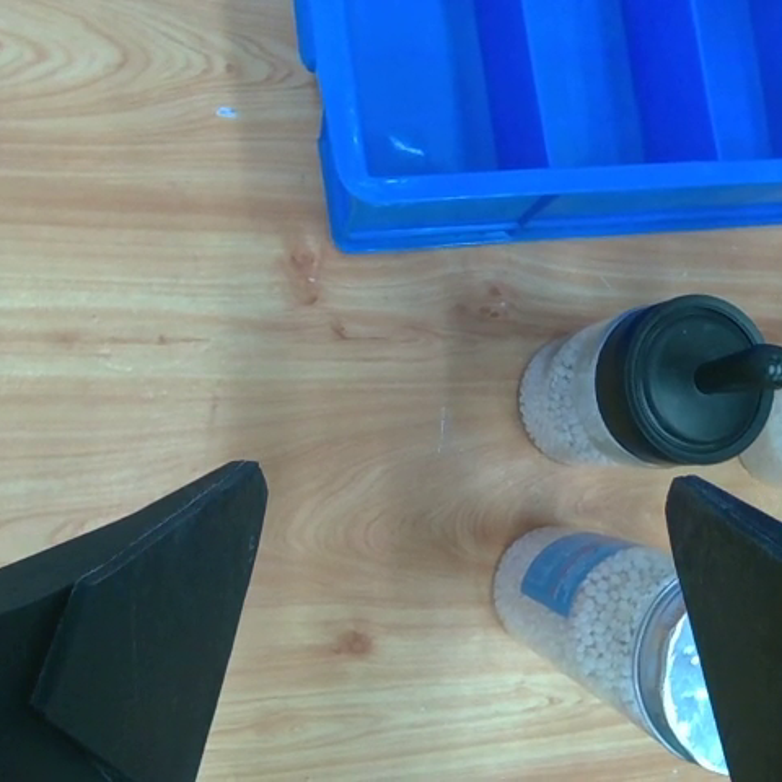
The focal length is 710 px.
1. How far off is the black-capped jar @ (675, 378) from the hand's fingertips?
121 mm
